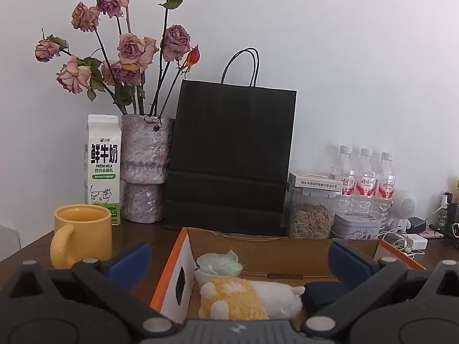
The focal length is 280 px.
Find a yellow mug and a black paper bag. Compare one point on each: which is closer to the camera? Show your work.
Yellow mug: pixel (82, 241), depth ≈ 34.4 cm
Black paper bag: pixel (230, 157), depth ≈ 58.9 cm
Comparison: 34.4 < 58.9
Closer: yellow mug
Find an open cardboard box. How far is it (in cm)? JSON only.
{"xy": [278, 246], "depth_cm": 41.6}
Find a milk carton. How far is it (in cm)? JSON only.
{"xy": [103, 168], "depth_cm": 52.7}
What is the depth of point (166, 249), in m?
0.48
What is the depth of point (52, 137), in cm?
67.6
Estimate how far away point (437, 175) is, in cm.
71.8
